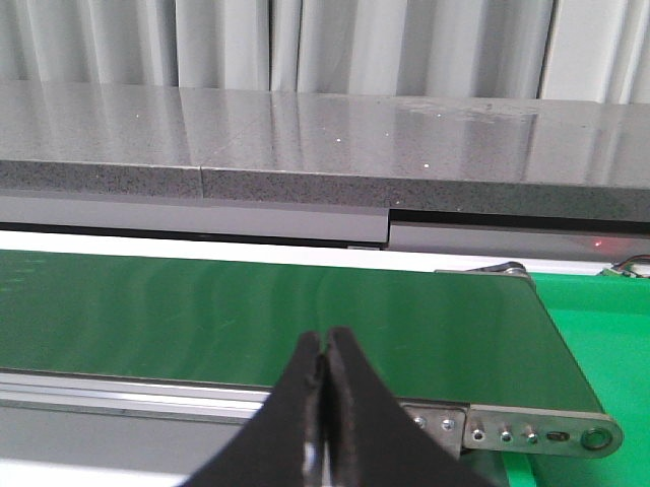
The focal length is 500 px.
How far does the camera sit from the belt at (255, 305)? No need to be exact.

Somewhere near 36 cm.

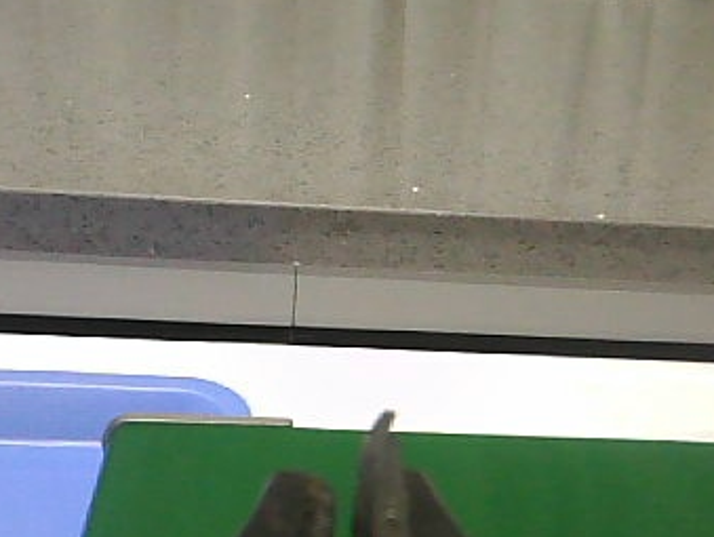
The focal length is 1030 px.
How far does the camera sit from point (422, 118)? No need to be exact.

Somewhere near 75 cm.

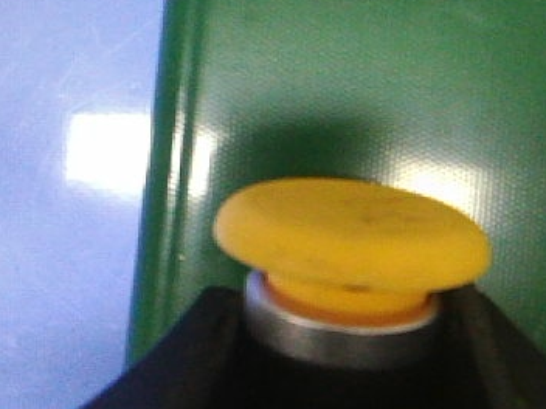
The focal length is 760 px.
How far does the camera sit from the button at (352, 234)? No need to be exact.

Somewhere near 11 cm.

